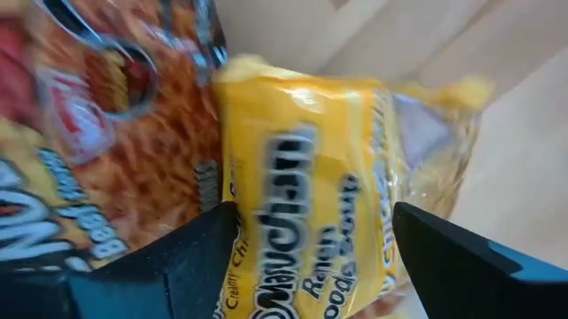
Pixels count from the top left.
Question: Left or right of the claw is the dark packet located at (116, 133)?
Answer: Left

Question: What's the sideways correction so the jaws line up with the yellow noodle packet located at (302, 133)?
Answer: Left: 0.5 centimetres

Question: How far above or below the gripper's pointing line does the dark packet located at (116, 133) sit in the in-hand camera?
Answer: Up: 3.4 centimetres

